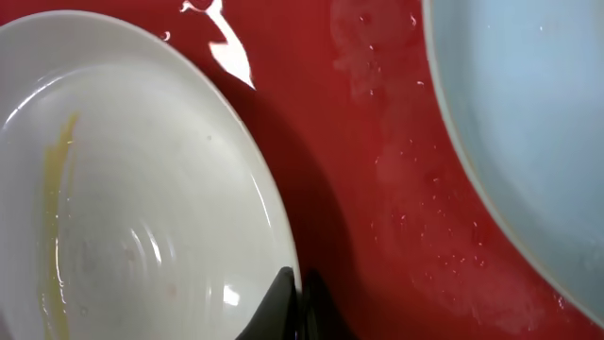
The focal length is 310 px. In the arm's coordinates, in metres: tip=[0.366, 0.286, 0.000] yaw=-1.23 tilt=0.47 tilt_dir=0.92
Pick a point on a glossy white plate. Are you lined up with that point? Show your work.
Glossy white plate: pixel (173, 251)
Going straight down, the gripper lands at: (304, 273)
Error right in the picture ≈ -0.048 m
Error up in the picture ≈ 0.004 m
Picture right, in the arm's axes = (cos(yaw), sin(yaw)) = (cos(-1.23), sin(-1.23)) = (0.334, -0.942)
Picture up, in the arm's axes = (-sin(yaw), cos(yaw)) = (0.942, 0.334)
Move = error right × picture right + error up × picture up = -0.048 × (0.334, -0.942) + 0.004 × (0.942, 0.334) = (-0.012, 0.047) m
New position = tip + move = (0.366, 0.286) + (-0.012, 0.047) = (0.354, 0.333) m
Length of the move = √((-0.012)² + 0.047²) = 0.049 m
Lined up (within 0.02 m)? 0.049 ≥ 0.02, so no
